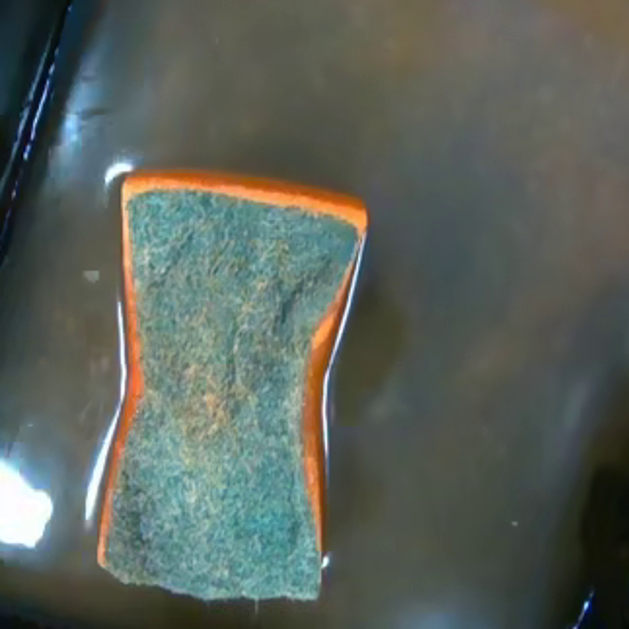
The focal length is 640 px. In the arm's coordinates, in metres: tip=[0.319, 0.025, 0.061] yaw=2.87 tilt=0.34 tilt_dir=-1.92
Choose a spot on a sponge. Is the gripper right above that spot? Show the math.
Sponge: pixel (226, 386)
Spot straight below the gripper: (261, 419)
Offset right in the picture ≈ -0.007 m
Offset up in the picture ≈ 0.007 m
Picture right, in the arm's axes = (cos(yaw), sin(yaw)) = (cos(2.87), sin(2.87)) = (-0.963, 0.268)
Picture up, in the arm's axes = (-sin(yaw), cos(yaw)) = (-0.268, -0.963)
Move = offset right · picture right + offset up · picture up = -0.007 · (-0.963, 0.268) + 0.007 · (-0.268, -0.963) = (0.005, -0.009) m
New position = tip + move = (0.319, 0.025) + (0.005, -0.009) = (0.324, 0.016) m
Length of the move = √(0.005² + (-0.009)²) = 0.010 m
Lined up (within 0.02 m)? 0.010 < 0.02, so yes
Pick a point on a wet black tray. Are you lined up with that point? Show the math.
Wet black tray: pixel (524, 221)
Spot straight below the gripper: (261, 419)
Offset right in the picture ≈ 0.066 m
Offset up in the picture ≈ 0.041 m
Picture right, in the arm's axes = (cos(yaw), sin(yaw)) = (cos(2.87), sin(2.87)) = (-0.963, 0.268)
Picture up, in the arm's axes = (-sin(yaw), cos(yaw)) = (-0.268, -0.963)
Move = offset right · picture right + offset up · picture up = 0.066 · (-0.963, 0.268) + 0.041 · (-0.268, -0.963) = (-0.075, -0.022) m
New position = tip + move = (0.319, 0.025) + (-0.075, -0.022) = (0.244, 0.003) m
Length of the move = √((-0.075)² + (-0.022)²) = 0.078 m
Lined up (within 0.02 m)? 0.078 ≥ 0.02, so no
